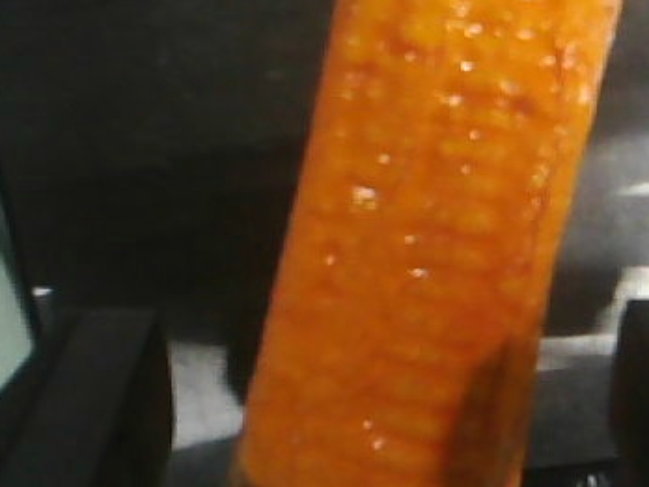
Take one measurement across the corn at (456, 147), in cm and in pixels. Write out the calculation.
True span ≈ 3.2 cm
Endpoints: (315, 117), (575, 174)
Span in pixels = sqrt((575 - 315)^2 + (174 - 117)^2) = 266 px
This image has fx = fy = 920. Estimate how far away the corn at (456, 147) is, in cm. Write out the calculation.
Distance from the camera = focal length * true span / span in pixels = 920 * 3.2 / 266 = 11.1 cm
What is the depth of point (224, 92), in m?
0.148
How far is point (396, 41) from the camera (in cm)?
10.7
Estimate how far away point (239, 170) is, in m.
0.150
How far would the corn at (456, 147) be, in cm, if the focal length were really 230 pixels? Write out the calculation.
Distance from the camera = focal length * true span / span in pixels = 230 * 3.2 / 266 = 2.8 cm
